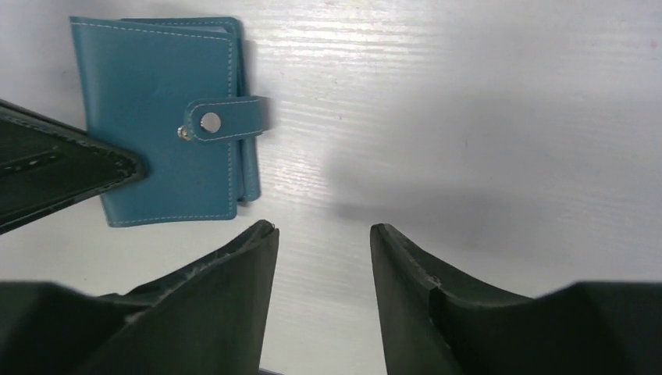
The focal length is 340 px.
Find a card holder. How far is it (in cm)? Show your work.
Position in the image: (171, 107)
Opposite edges: (88, 122), (263, 110)
Size in the image = sqrt((263 - 88)^2 + (122 - 110)^2) = 175 px
Physical size: about 8.8 cm
Depth = focal length * physical size / size in the image = 340 * 8.8 / 175 = 17.1 cm
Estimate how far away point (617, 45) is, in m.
0.146
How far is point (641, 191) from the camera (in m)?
0.159
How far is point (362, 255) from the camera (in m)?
0.204
